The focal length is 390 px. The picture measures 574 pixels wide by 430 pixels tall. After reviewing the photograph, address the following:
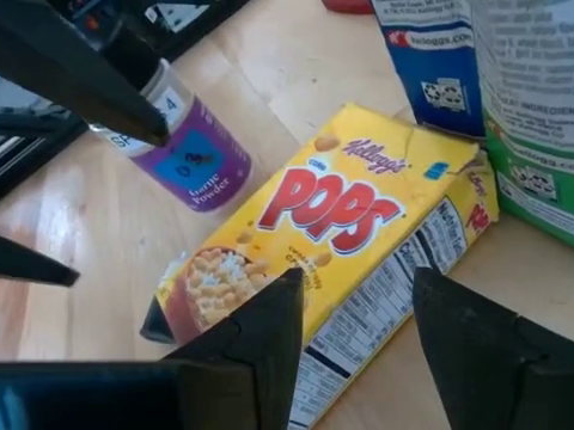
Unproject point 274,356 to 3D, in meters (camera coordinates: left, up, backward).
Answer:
(0.002, -0.025, -0.069)

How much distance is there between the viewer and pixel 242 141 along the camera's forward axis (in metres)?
0.28

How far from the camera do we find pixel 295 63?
304mm

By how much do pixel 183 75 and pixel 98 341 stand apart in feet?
0.92

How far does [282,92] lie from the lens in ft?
0.95

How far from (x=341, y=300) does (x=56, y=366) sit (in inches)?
3.60

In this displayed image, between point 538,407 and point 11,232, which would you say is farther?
point 11,232

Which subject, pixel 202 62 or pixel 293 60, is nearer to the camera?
pixel 293 60

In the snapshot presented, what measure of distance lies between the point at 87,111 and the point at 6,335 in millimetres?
267

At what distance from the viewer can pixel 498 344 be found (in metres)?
0.06

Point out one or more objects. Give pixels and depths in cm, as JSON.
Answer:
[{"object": "yellow cereal box", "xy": [318, 215], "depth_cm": 14.3}, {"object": "small purple jar", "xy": [185, 151], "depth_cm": 18.9}]

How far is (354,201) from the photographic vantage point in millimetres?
139

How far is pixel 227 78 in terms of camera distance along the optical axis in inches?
13.89

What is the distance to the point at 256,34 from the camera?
376mm

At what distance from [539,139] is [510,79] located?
19 mm

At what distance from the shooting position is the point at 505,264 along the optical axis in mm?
138

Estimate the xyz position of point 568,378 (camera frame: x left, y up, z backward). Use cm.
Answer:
(-3.6, -2.1, -4.6)

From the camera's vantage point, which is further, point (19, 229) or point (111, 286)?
point (19, 229)
